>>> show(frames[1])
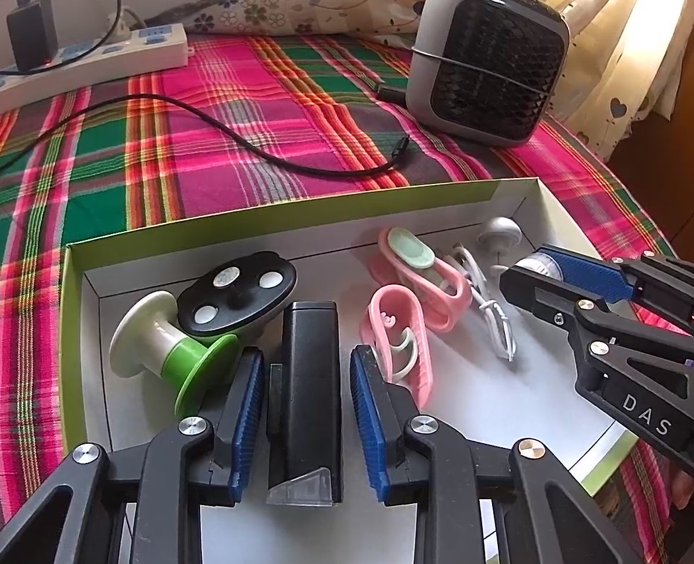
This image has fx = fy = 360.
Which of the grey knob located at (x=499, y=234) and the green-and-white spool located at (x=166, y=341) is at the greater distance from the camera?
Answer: the grey knob
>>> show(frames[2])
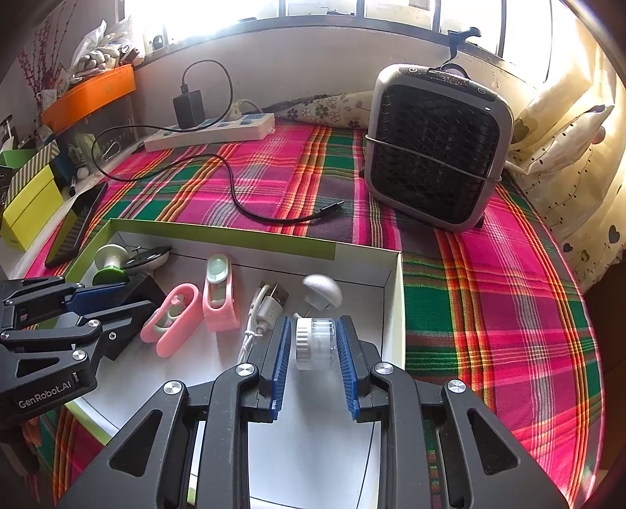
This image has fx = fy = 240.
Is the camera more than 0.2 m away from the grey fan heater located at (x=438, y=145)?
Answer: no
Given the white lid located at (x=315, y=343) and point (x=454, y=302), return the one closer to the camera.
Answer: the white lid located at (x=315, y=343)
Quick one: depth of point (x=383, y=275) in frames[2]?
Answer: about 0.147 m
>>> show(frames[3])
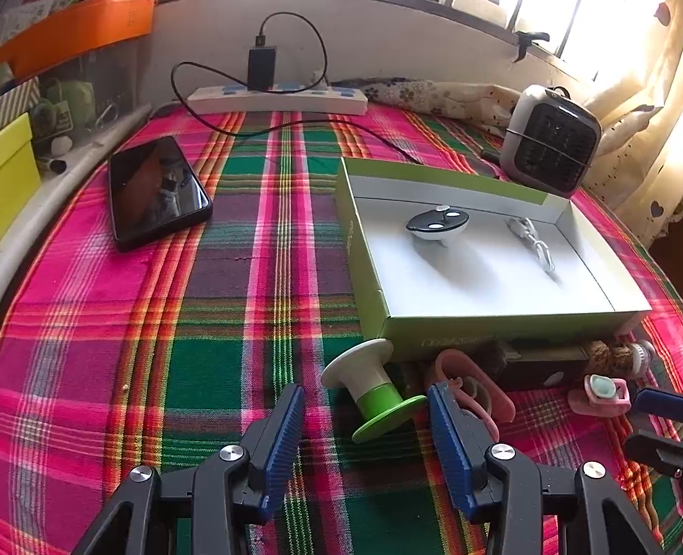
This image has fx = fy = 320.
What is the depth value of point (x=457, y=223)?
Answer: about 0.200 m
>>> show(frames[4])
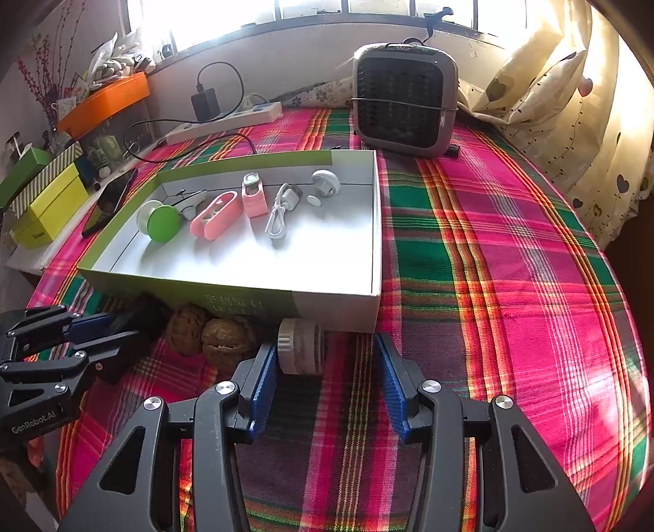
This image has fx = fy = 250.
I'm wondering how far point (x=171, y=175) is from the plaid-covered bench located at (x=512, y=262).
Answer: about 0.335 m
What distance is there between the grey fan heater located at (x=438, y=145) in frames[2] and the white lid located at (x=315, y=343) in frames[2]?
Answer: about 0.161 m
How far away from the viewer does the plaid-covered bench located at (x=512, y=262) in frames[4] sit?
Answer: about 0.154 m
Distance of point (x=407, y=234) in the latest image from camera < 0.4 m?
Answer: yes
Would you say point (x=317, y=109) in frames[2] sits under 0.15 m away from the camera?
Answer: no
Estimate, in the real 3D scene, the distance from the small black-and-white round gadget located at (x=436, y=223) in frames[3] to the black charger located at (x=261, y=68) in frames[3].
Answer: about 0.350 m
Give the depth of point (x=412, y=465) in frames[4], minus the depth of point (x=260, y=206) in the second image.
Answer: -0.134 m
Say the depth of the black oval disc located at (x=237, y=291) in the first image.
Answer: about 0.122 m
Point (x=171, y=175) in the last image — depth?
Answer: about 0.230 m
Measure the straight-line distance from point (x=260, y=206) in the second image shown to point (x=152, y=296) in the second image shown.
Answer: about 0.126 m
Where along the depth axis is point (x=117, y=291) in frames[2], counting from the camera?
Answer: about 0.120 m
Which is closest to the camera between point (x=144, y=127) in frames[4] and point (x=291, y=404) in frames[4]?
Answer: point (x=291, y=404) in frames[4]
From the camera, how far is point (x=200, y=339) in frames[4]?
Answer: about 0.117 m
